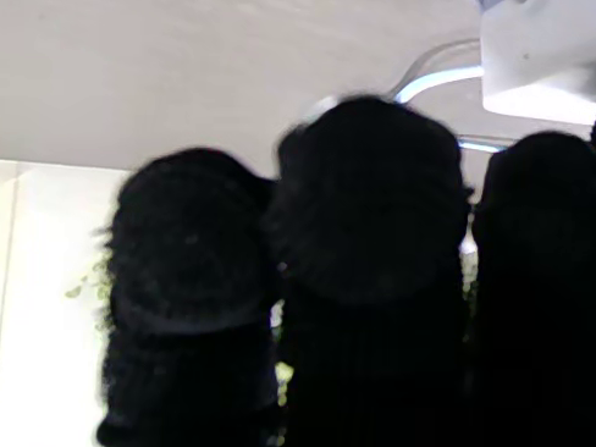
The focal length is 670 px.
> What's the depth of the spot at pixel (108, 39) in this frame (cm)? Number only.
19.0
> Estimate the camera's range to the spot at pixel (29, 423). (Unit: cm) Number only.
48.2
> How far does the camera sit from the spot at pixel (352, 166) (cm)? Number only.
7.0
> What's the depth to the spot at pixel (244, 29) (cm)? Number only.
17.7
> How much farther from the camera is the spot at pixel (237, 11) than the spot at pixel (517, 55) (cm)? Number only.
5.8
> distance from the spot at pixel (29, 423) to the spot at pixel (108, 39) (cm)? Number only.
35.4
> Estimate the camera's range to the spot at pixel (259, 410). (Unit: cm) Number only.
9.3
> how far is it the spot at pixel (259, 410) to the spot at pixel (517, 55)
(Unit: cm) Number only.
6.6
